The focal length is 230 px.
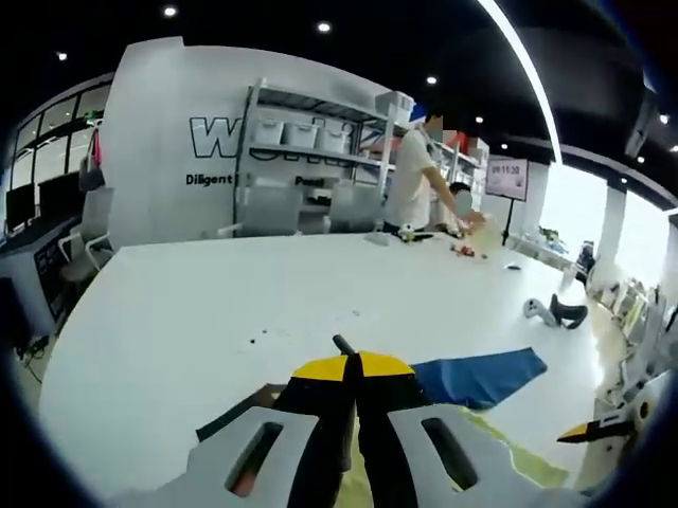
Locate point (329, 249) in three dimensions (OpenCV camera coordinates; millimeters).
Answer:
(-56, -16, 857)

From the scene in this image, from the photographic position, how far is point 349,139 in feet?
9.049

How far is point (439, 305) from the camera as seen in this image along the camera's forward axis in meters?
0.547

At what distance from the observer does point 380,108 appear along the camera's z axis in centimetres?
245.7

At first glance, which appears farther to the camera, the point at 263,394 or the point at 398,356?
the point at 398,356

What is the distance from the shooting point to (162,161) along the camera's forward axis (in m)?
1.578

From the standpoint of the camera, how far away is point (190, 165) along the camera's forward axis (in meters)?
1.797

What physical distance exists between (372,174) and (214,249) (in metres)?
2.745

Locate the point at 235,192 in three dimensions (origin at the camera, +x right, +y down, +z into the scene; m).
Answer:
(-1.186, -0.668, 2.186)

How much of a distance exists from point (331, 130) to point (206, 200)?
1.490 metres

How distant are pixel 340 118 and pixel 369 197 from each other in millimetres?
1188

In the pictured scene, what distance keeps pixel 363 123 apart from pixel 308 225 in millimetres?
1707

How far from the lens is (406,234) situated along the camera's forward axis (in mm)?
1107

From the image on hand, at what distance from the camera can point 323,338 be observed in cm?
38.2

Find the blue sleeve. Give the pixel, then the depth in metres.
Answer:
[482,376], 0.302 metres

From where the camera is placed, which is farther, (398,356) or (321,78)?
(321,78)

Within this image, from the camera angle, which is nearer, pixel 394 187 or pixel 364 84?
pixel 394 187

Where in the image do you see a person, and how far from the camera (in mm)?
(412, 169), 1293 mm

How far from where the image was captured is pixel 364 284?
61.3 cm
